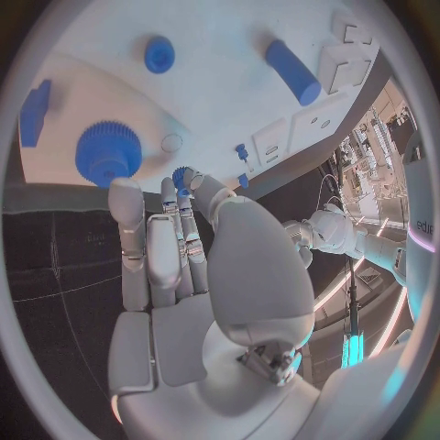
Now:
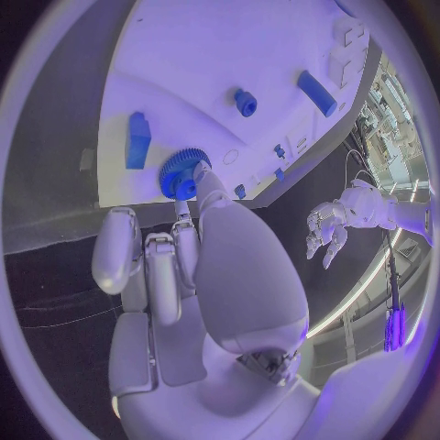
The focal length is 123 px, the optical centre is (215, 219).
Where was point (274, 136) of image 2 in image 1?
[235, 132]
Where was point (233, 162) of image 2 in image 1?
[176, 152]
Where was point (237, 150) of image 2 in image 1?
[180, 137]
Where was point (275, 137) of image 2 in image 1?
[237, 133]
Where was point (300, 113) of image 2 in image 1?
[273, 111]
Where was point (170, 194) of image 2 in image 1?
[88, 178]
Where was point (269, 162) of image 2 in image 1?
[229, 163]
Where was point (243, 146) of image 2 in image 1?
[187, 132]
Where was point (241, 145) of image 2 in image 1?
[184, 130]
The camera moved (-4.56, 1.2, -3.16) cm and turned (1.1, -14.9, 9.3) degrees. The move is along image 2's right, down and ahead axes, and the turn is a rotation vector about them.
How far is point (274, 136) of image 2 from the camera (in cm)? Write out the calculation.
In image 1: (235, 132)
Lens distortion: too large to triangulate
Depth by eye ≈ 15.9 cm
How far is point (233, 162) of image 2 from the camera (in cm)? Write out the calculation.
In image 1: (176, 152)
Lens distortion: too large to triangulate
Depth by eye ≈ 17.2 cm
